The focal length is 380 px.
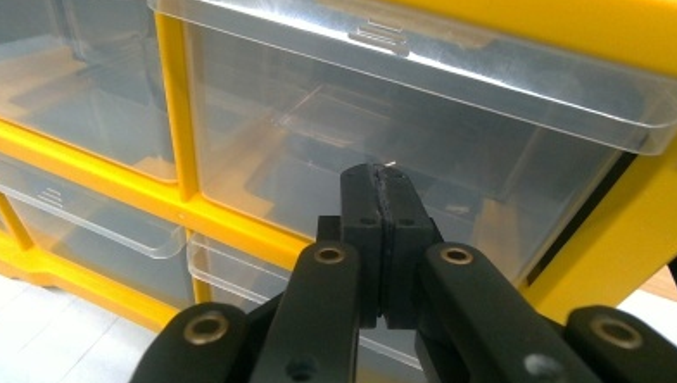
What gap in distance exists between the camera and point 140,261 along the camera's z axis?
0.612 ft

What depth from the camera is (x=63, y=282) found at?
0.703 feet

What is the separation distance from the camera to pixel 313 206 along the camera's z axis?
0.108 meters

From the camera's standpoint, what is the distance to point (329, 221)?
0.096 meters

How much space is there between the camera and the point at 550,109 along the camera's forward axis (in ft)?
0.250

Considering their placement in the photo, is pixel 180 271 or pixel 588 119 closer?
pixel 588 119

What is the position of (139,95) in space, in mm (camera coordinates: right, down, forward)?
(-52, -25, 98)

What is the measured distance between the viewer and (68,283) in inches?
8.38

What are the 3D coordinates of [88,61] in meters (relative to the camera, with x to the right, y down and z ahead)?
(-0.065, -0.034, 0.098)

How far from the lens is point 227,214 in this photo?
0.452 feet

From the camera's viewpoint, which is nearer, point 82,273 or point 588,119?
point 588,119

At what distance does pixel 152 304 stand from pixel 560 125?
21.0cm

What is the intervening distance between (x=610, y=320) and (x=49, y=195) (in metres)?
0.204

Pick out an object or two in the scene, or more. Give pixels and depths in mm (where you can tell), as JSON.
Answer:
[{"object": "clear drawer", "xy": [408, 145]}, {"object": "yellow frame post", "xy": [178, 111], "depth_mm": 107}]

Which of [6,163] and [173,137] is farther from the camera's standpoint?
[6,163]

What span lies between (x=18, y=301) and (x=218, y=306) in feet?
0.772

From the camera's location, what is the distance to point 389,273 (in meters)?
0.083

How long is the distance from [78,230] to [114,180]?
0.073 meters
